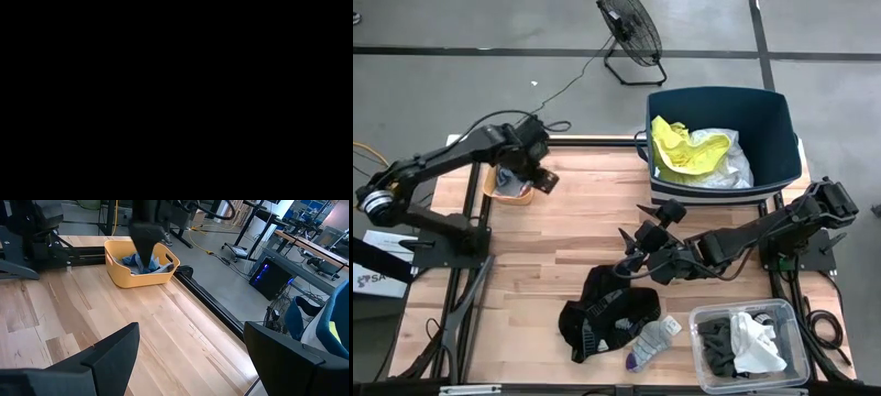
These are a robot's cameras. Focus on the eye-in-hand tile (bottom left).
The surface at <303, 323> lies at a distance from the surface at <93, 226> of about 294 cm.
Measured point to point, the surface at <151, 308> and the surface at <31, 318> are 25 cm apart.
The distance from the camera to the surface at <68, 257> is 48 cm.
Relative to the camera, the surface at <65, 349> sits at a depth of 32 cm.
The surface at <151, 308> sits 48 cm from the camera.
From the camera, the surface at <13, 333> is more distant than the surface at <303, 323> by 8 cm.
